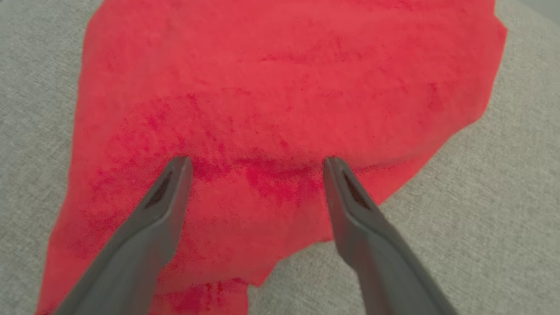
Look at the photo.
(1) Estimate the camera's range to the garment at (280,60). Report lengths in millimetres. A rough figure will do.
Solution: approximately 112 millimeters
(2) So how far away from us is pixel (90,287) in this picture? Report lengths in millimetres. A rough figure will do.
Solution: approximately 60 millimeters
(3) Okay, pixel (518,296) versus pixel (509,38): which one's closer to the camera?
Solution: pixel (518,296)
